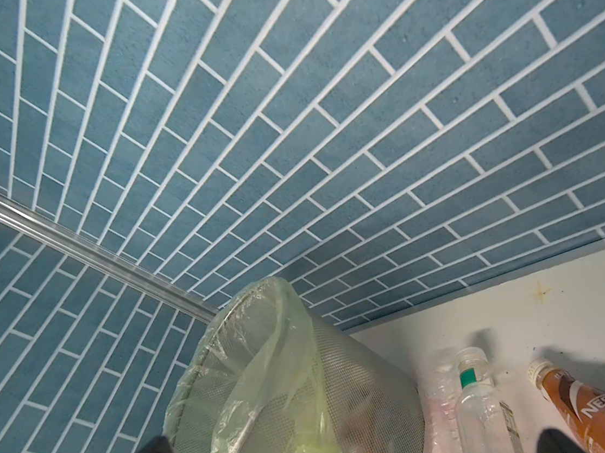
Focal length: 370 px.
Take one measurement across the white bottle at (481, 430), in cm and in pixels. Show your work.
Actual size ≈ 6.4 cm
Edges: (460, 437), (513, 420)
Size in the image = √((513 − 460)² + (437 − 420)²) = 56 px
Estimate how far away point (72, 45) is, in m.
0.430
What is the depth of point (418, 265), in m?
0.632
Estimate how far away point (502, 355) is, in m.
0.514
